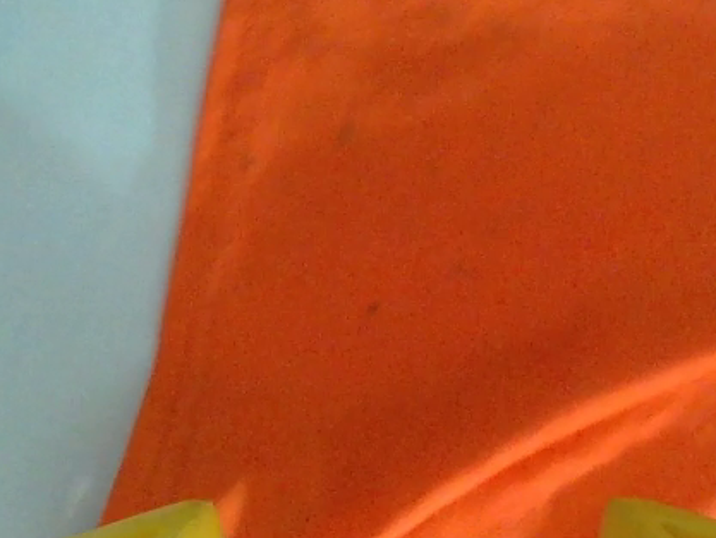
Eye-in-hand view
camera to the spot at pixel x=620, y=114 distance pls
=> About 183 millimetres.
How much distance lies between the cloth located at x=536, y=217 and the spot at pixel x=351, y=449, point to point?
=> About 81 millimetres.
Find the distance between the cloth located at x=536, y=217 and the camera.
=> About 184 millimetres.
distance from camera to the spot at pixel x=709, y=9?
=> About 183 millimetres.
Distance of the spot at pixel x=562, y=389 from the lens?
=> About 187 millimetres.
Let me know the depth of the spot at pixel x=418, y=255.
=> About 183 millimetres.
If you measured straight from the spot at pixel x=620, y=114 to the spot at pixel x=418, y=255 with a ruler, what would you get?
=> About 68 millimetres.
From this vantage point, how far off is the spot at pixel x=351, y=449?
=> About 184 millimetres.
